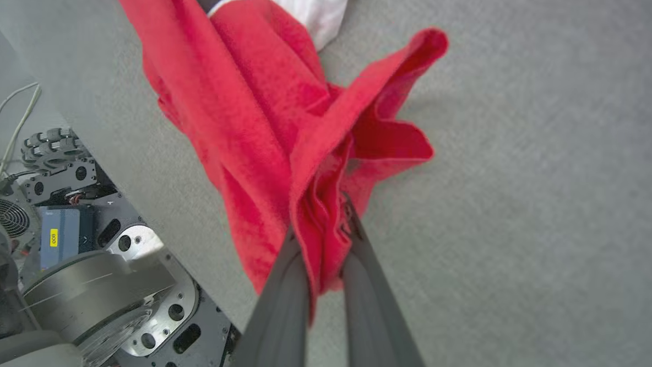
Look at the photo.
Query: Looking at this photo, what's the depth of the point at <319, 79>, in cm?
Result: 15.5 cm.
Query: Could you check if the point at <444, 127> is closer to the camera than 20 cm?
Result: Yes.
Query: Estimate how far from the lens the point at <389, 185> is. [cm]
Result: 16.0 cm.
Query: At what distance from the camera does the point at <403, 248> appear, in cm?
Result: 16.0 cm.
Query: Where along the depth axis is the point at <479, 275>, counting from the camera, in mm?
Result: 154 mm.
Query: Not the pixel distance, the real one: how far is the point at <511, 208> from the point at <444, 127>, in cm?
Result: 5.9 cm.
